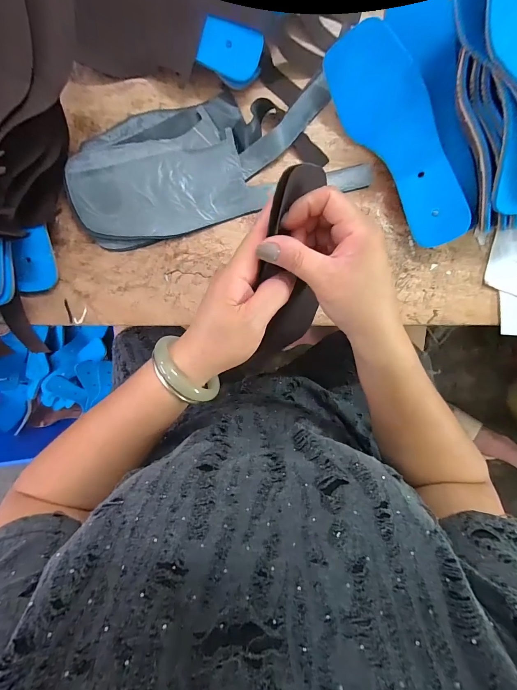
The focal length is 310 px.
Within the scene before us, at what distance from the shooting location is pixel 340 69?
13.10 inches

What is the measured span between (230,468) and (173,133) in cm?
37.4

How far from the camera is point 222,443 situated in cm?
28.0

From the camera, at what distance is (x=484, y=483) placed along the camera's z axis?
0.32 metres

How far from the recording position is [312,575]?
17.5cm

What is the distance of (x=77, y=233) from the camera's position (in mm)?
356

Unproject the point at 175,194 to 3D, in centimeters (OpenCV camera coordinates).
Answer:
(-9.5, -17.2, 35.1)

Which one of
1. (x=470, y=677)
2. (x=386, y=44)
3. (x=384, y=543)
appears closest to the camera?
(x=470, y=677)

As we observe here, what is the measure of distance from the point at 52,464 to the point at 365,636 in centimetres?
27.7

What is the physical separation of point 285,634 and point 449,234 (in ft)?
1.24

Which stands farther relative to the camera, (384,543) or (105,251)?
(105,251)

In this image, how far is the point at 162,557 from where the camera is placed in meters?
0.17

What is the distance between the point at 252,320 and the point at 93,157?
285 millimetres

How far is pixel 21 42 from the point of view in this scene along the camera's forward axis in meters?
0.27

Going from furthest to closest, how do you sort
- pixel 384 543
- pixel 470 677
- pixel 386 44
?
pixel 386 44 > pixel 384 543 > pixel 470 677

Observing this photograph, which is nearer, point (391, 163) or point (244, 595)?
point (244, 595)

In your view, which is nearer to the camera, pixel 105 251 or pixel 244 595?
pixel 244 595

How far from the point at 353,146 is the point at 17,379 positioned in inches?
40.89

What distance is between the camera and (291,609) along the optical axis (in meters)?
0.16

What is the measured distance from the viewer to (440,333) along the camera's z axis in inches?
41.60

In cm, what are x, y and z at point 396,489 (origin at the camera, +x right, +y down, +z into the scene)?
(9.9, 10.3, 22.0)

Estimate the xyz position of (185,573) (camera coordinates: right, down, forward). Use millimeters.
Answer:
(-41, 128, 172)

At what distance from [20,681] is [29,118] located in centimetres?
39.4
